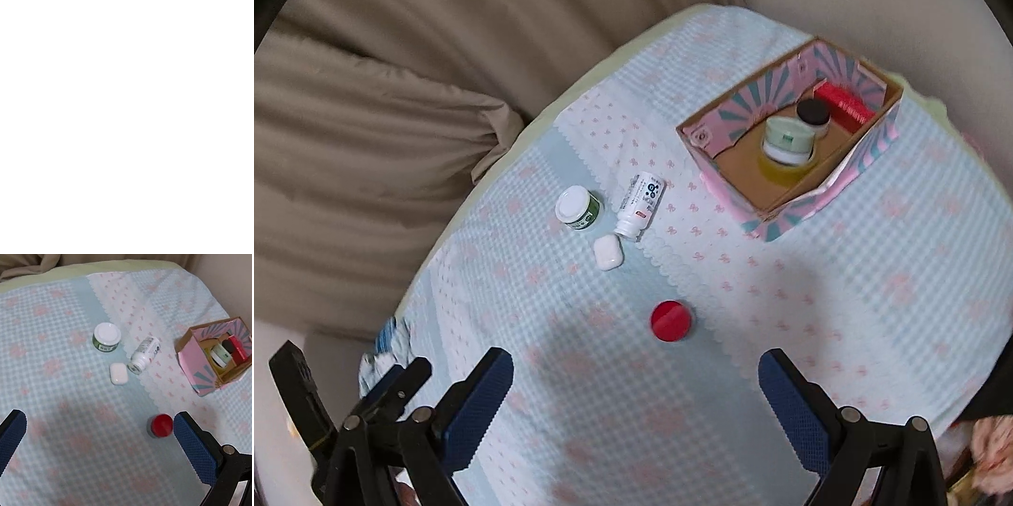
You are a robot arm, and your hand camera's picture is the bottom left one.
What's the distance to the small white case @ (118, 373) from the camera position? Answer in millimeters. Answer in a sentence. The small white case @ (118, 373) appears at a camera distance of 444 mm.
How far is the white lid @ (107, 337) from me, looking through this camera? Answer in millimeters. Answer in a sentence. From the lens, the white lid @ (107, 337) is about 445 mm away.
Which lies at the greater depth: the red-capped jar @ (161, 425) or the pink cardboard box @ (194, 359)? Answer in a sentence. Comparing how far the red-capped jar @ (161, 425) and the pink cardboard box @ (194, 359) are from the camera, the farther is the pink cardboard box.
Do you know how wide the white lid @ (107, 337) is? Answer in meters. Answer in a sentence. Edge to edge, the white lid @ (107, 337) spans 0.072 m.
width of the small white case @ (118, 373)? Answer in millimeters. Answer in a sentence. A grasp on the small white case @ (118, 373) requires a jaw opening of about 46 mm.
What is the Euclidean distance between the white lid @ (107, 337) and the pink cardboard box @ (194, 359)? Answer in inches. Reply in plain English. Straight-line distance, the white lid @ (107, 337) to the pink cardboard box @ (194, 359): 9.7 in.
